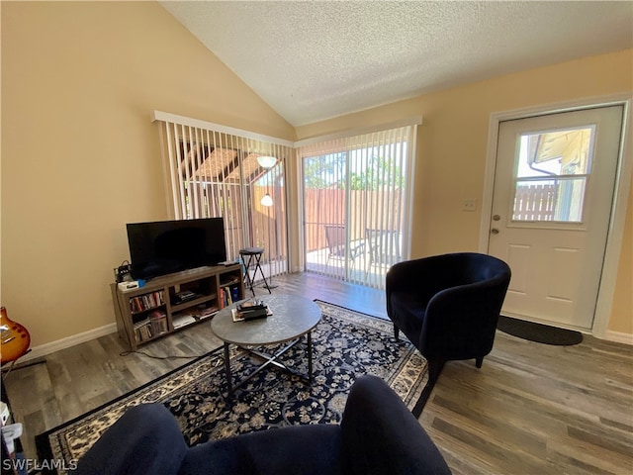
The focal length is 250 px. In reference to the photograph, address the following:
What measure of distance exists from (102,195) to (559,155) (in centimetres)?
432

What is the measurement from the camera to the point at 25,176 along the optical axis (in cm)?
199

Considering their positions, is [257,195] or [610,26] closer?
[610,26]

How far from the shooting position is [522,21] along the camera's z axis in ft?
6.45

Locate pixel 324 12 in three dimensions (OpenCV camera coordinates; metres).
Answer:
(0.07, -2.01, 2.24)

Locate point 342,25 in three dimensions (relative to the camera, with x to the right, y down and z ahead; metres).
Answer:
(0.24, -1.96, 2.32)

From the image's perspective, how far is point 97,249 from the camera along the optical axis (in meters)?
2.39

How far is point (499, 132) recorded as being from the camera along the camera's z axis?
8.48 ft

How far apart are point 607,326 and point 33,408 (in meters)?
4.45

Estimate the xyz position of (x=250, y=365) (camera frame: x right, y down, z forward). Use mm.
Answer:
(-513, 1000, 1959)

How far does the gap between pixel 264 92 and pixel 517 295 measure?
3.99 metres

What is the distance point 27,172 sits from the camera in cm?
200

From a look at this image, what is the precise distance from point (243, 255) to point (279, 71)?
7.86 ft

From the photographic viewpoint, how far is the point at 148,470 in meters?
0.71

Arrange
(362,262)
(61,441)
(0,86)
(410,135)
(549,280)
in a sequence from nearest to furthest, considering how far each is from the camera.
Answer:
(61,441)
(0,86)
(549,280)
(410,135)
(362,262)

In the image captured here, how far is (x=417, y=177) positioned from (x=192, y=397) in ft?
10.1

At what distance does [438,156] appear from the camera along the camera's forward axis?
9.56ft

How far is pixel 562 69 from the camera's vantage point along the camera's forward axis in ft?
7.30

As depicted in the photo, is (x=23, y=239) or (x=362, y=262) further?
(x=362, y=262)

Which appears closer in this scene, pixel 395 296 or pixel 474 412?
pixel 474 412

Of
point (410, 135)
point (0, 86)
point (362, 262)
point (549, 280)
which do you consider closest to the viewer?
point (0, 86)

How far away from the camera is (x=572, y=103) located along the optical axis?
2.20 m

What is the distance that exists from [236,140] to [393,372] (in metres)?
3.20
